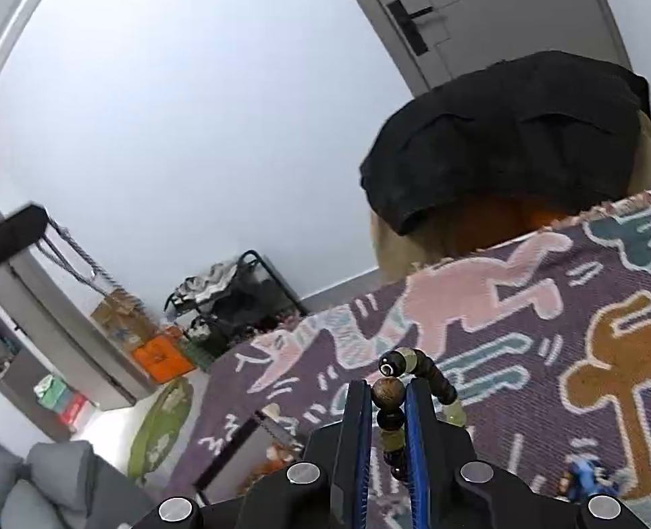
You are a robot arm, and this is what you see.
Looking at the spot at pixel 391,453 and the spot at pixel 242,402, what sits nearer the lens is the spot at pixel 391,453.
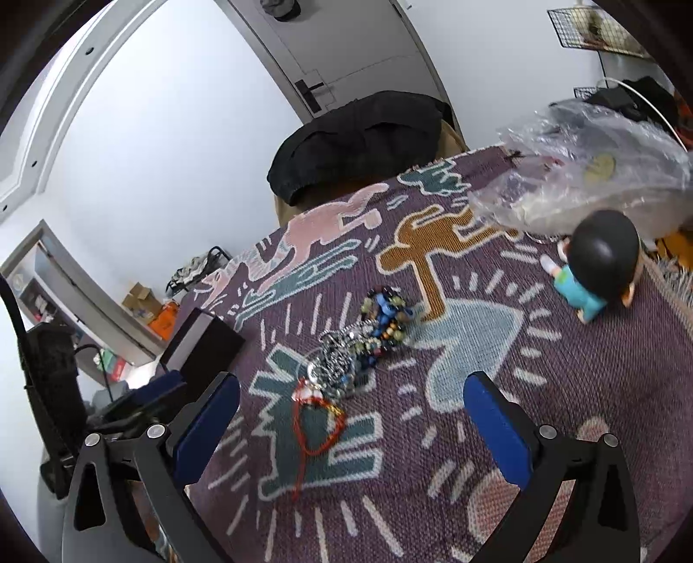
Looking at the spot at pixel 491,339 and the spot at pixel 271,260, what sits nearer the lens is the spot at pixel 491,339.
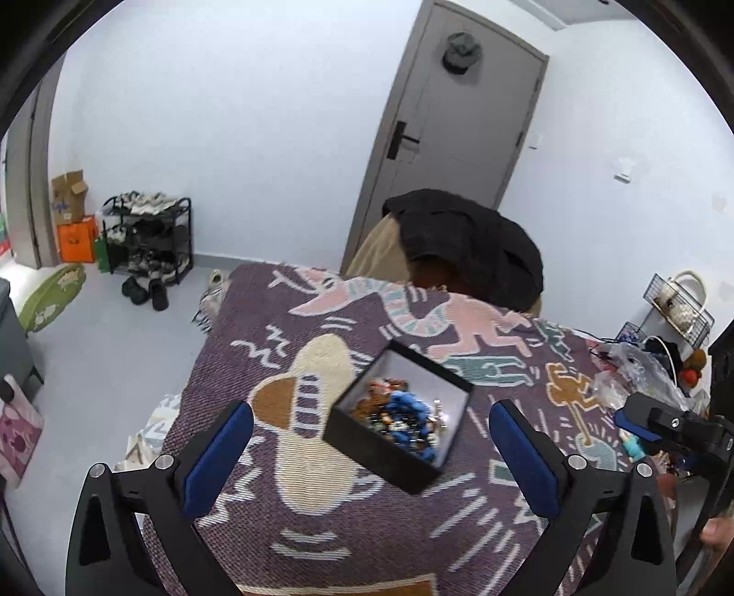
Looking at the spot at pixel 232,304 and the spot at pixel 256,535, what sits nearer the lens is the spot at pixel 256,535.
